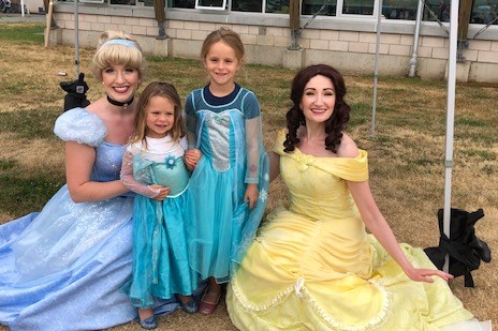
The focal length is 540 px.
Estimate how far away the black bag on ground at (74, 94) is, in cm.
354.3
